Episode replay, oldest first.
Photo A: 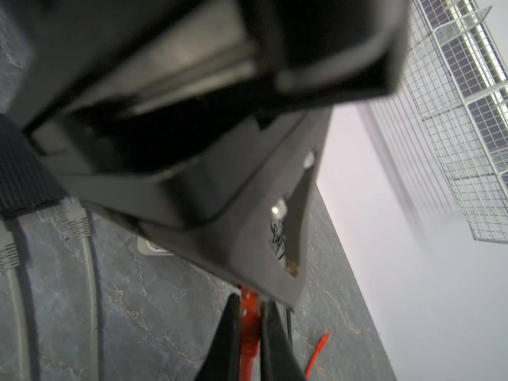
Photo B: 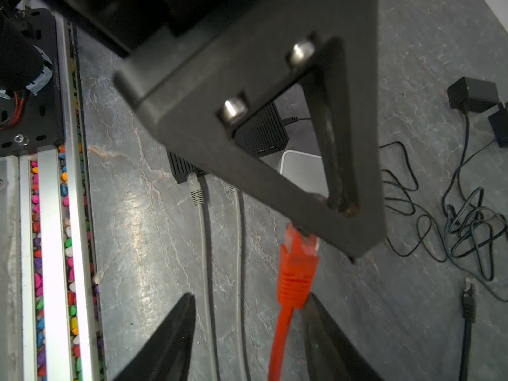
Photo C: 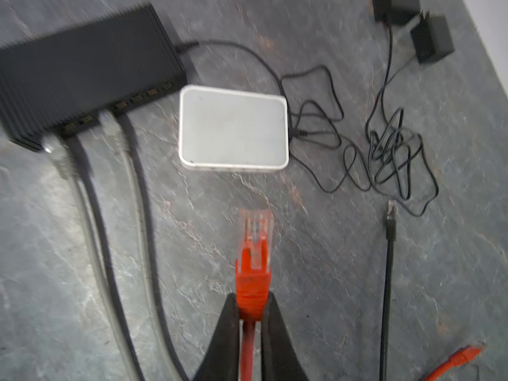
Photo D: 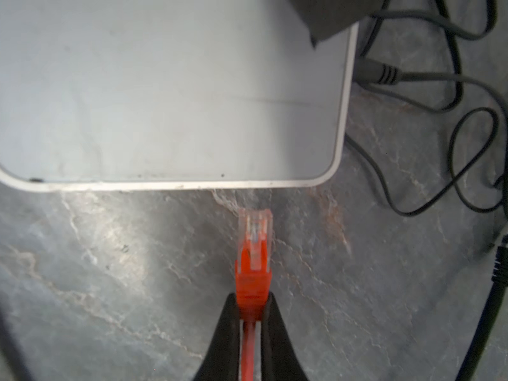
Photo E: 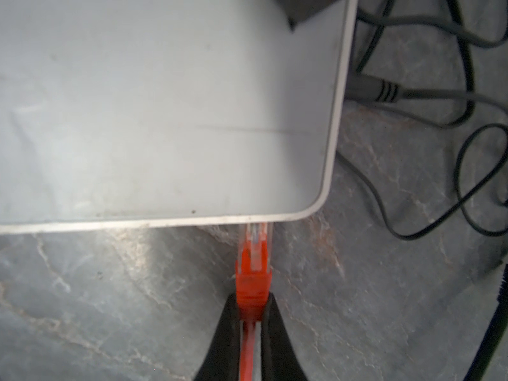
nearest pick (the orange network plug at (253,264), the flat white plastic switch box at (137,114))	flat white plastic switch box
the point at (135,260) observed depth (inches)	3
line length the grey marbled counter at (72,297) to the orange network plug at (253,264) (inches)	3
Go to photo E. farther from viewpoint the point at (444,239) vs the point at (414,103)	point at (444,239)
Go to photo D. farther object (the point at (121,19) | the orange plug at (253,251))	orange plug at (253,251)
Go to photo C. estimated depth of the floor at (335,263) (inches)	9
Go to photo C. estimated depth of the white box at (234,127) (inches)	8
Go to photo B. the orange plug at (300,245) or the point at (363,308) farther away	point at (363,308)
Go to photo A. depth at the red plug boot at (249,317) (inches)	3
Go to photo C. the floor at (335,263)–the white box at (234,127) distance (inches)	7
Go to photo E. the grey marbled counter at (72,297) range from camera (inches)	3
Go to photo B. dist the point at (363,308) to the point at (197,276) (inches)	7
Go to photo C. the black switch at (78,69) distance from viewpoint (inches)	6
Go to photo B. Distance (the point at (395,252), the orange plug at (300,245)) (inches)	9
